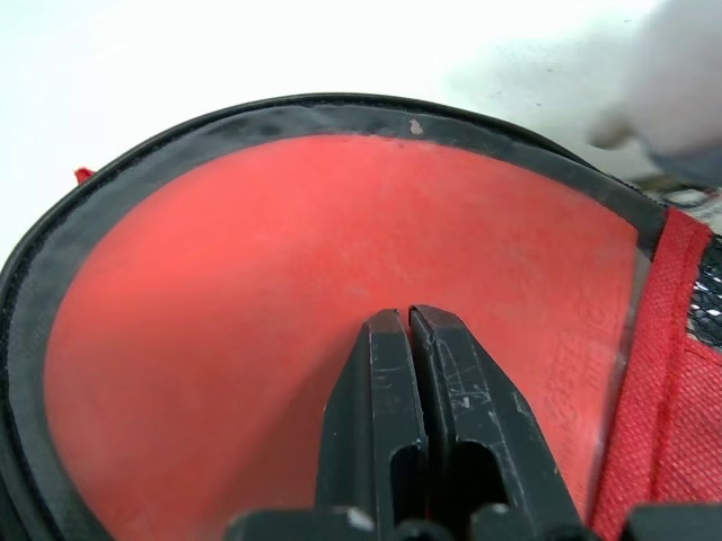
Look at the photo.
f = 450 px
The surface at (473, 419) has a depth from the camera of 0.063 m.
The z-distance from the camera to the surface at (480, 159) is 0.151 m.
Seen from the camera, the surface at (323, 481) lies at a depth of 0.057 m.
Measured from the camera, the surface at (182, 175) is 0.139 m away.
